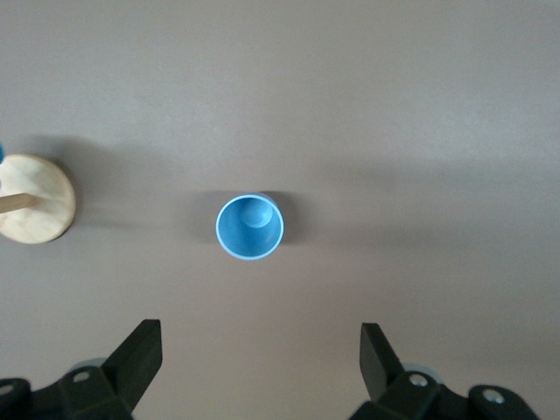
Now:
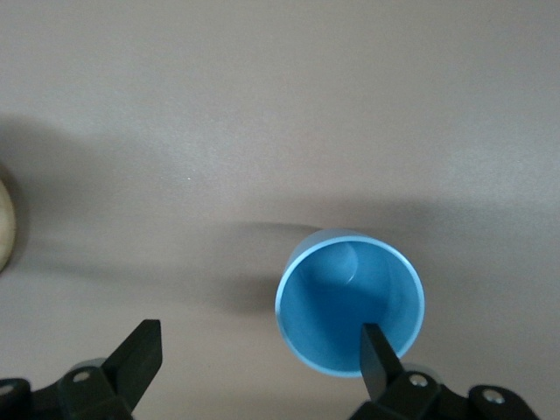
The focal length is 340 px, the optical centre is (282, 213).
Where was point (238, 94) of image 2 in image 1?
[197, 118]
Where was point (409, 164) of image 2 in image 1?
[298, 153]
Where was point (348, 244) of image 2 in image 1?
[266, 200]
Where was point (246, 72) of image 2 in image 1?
[201, 104]
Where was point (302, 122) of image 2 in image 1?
[235, 132]
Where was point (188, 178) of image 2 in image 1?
[173, 167]
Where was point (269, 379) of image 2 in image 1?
[228, 280]
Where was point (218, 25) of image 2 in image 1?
[183, 78]
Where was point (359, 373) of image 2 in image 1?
[255, 256]
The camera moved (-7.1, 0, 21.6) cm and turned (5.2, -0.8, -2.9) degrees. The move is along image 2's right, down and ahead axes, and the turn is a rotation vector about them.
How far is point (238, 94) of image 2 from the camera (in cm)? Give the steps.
Same point in image 1: (197, 118)
Lens distortion: small
With the camera's turn undone = (197, 118) rotated by (-5.2, 0.8, 2.9) degrees = (208, 147)
Parallax in y = 147 - 94 = 53 px
Pixels from centre = 147 - 213 = -66 px
Depth = (focal length * move down - pixels from centre * move ahead) / parallax = (340 * 0 - (-66) * 21.6) / 53 = (0 - (-1425.6)) / 53 = 1425.6 / 53 = 26.9 cm
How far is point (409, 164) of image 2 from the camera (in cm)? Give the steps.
Same point in image 1: (298, 153)
Lens distortion: small
With the camera's turn undone = (298, 153) rotated by (-5.2, 0.8, 2.9) degrees = (305, 185)
Parallax in x = 305 - 409 = -104 px
Pixels from centre = 305 - 282 = 23 px
Depth = (focal length * move right - pixels from centre * move ahead) / parallax = (340 * (-7.1) - 23 * 21.6) / (-104) = (-2414 - 496.8) / (-104) = -2910.8 / (-104) = 28.0 cm
